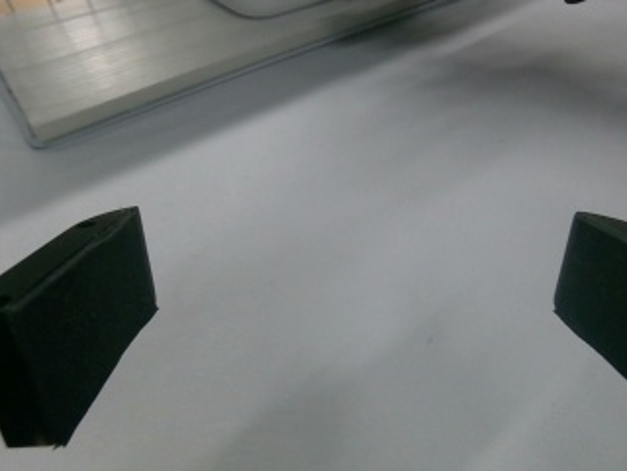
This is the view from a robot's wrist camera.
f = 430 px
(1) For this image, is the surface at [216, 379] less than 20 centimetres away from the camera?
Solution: Yes
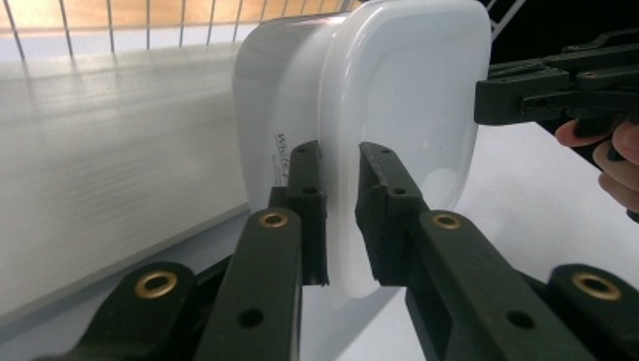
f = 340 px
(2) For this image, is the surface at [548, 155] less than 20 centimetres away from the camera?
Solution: No
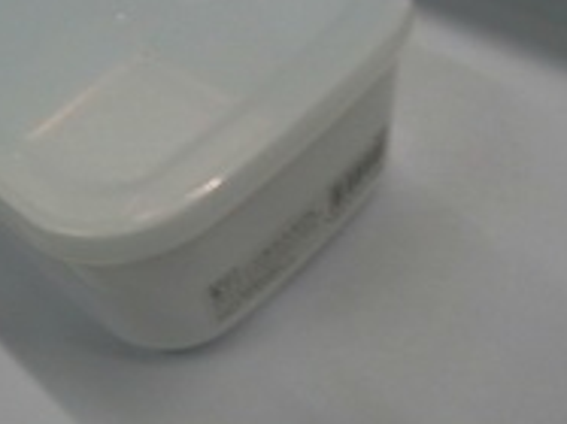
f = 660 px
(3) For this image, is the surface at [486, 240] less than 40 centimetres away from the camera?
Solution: Yes
